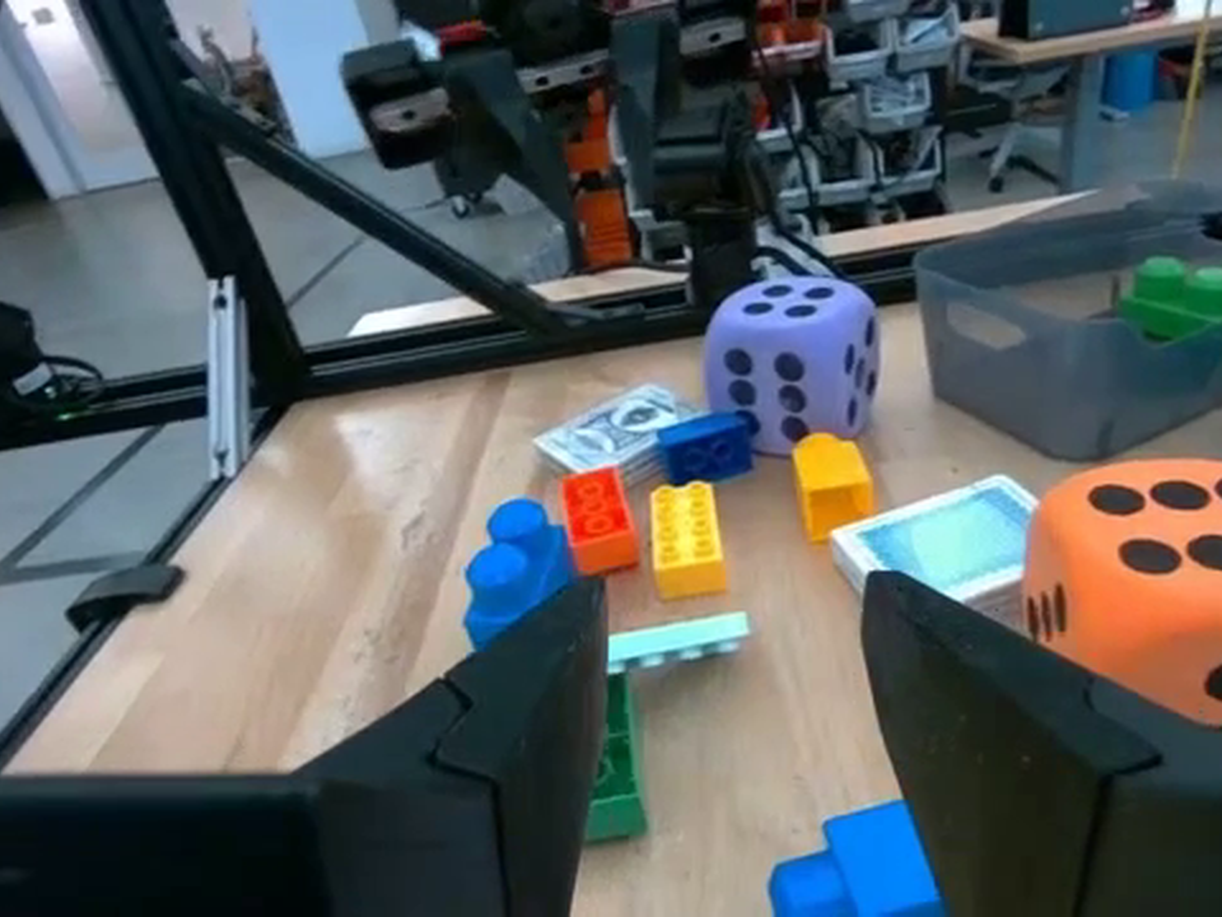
Prompt: With zero at the image's left edge, would a horizontal ruler reading at the big orange spotted die located at <1200, 594> exceed one at the blue brick located at <703, 444>? Answer in JSON.
Response: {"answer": "yes"}

Prompt: If this photo were flipped left-to-right, would the purple spotted die located at <793, 347> be to the right or left of the big orange spotted die located at <1200, 594>? Answer in JSON.
Response: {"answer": "right"}

